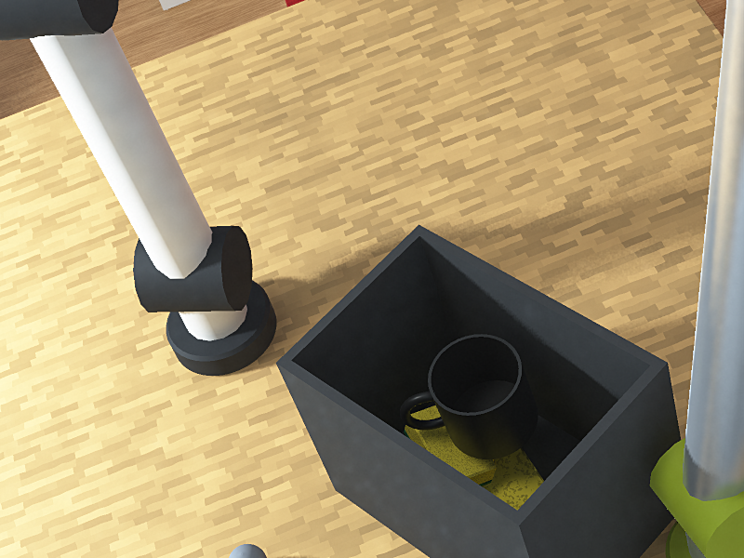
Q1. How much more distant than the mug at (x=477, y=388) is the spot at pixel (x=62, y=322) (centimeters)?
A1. 31 centimeters

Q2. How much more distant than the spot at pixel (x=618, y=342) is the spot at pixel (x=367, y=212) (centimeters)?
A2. 48 centimeters

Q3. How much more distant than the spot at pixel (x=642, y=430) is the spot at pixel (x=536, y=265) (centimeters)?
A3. 38 centimeters

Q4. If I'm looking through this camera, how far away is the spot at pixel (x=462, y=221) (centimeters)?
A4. 189 centimeters

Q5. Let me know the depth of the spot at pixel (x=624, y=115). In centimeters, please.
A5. 194 centimeters

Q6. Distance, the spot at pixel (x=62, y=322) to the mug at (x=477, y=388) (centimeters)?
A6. 56 centimeters

